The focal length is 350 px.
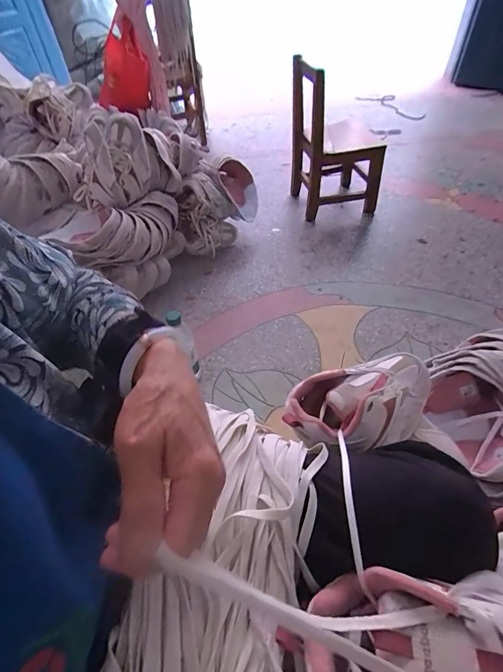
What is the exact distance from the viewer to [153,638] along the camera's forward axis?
0.751 ft

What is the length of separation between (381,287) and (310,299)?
228 millimetres

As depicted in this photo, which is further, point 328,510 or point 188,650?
point 328,510

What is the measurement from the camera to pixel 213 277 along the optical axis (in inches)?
47.30

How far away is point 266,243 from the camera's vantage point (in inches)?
53.74

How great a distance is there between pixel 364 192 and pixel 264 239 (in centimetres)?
50.9

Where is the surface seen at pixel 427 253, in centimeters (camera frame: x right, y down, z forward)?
(61.5, -28.8, 123.7)

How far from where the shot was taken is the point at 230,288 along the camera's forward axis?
1.143 metres

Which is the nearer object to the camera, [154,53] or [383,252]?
[383,252]

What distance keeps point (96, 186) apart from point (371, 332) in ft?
2.795

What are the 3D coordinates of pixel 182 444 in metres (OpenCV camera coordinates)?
(-0.039, 0.061, 0.198)

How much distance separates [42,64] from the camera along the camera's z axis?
2038 mm

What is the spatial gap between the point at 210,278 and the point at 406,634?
107.4 centimetres

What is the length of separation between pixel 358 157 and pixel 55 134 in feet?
3.398

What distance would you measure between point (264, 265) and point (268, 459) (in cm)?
95.2

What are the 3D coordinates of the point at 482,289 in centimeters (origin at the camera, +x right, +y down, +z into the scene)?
(74.1, -14.9, 113.7)

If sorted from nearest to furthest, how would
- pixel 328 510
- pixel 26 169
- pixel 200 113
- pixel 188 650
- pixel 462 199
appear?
1. pixel 188 650
2. pixel 328 510
3. pixel 26 169
4. pixel 462 199
5. pixel 200 113

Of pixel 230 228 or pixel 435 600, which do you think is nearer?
pixel 435 600

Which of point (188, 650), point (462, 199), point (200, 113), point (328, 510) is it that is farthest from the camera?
point (200, 113)

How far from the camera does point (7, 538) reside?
18.0cm

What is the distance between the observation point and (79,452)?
0.754 feet

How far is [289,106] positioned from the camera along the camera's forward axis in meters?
2.036

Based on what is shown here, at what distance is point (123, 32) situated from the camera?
4.943 ft
